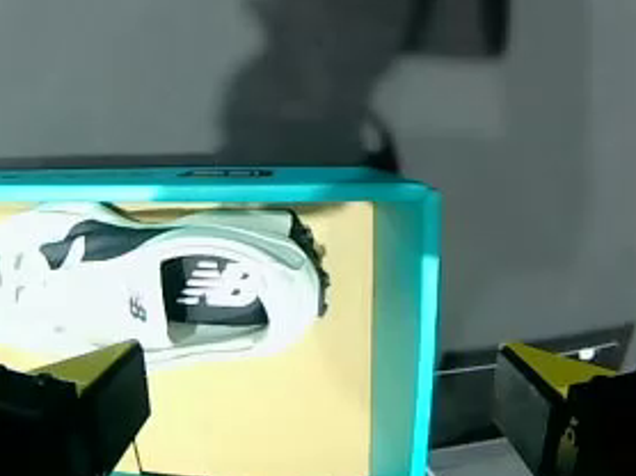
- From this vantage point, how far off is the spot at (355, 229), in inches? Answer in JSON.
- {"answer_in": 14.5}
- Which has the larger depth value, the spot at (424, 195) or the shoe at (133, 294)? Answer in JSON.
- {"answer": "shoe at (133, 294)"}
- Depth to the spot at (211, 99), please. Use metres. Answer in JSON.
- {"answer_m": 0.348}
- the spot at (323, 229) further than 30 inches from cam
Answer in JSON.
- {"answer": false}
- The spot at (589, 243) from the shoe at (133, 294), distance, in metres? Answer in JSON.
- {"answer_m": 0.373}
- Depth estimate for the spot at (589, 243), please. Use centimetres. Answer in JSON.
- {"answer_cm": 39.1}
